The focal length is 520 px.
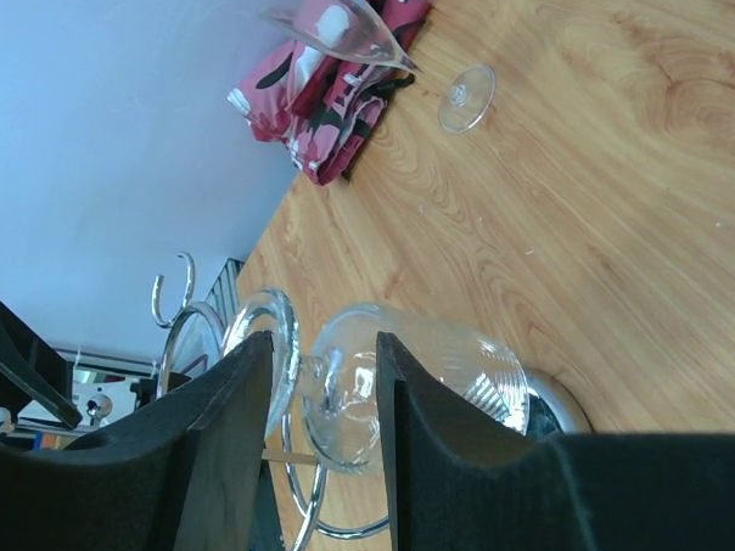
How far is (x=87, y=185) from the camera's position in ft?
2.463

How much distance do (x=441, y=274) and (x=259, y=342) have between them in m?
0.355

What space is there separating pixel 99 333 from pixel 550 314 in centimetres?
84.6

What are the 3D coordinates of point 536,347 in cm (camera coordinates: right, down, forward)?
(11.8, 5.1, 37.4)

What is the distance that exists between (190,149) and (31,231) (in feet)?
0.911

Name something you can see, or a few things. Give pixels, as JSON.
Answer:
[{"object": "glass", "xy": [455, 356]}]

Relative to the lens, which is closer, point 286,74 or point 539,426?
point 539,426

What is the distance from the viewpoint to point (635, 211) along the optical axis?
340 millimetres

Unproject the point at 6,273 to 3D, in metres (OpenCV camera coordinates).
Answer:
(-0.575, -0.004, 0.802)

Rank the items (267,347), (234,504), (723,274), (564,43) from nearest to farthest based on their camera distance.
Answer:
(234,504)
(267,347)
(723,274)
(564,43)

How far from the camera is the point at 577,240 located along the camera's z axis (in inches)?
14.53

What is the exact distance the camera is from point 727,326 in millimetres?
283

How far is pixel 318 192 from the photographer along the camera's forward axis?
2.314 ft

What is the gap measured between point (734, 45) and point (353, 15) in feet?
0.860

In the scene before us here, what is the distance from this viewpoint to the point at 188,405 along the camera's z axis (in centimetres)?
8.8

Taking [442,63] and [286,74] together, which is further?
[286,74]

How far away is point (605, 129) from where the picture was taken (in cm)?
37.2

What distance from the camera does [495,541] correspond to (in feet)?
0.152
